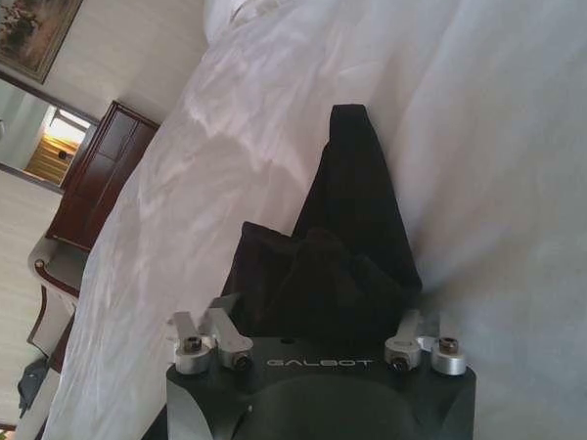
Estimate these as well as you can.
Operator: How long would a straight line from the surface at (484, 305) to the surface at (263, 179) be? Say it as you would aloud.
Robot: Twenty-eight centimetres
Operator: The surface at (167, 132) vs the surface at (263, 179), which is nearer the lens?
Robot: The surface at (263, 179)
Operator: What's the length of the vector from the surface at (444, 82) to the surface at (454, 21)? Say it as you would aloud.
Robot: Four centimetres
